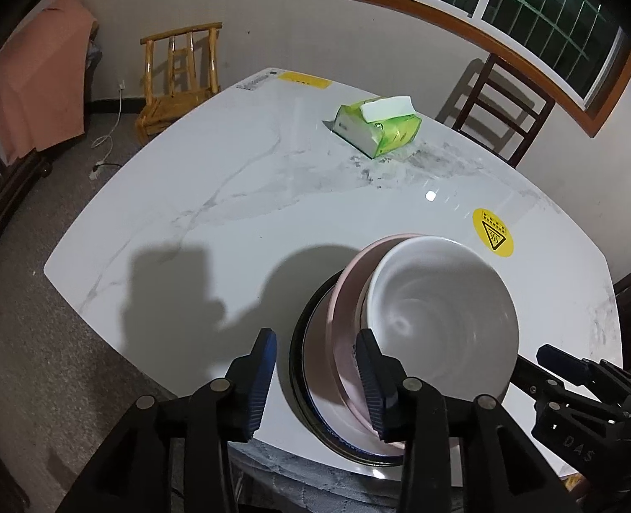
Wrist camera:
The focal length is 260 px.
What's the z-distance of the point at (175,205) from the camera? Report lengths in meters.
0.289 m.
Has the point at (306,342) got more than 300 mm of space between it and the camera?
No.
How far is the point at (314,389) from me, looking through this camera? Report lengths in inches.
6.8 in.
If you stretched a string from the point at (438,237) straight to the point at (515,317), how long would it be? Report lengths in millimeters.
81 mm.
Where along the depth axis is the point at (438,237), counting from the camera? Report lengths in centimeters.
15.8 cm.
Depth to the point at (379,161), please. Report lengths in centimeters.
38.8 cm.
